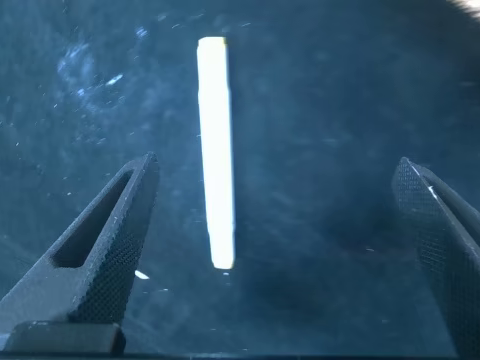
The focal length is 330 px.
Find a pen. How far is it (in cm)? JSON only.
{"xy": [216, 149], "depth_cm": 20.5}
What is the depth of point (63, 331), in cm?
6.3
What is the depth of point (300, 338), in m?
0.261
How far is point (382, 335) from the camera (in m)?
0.248
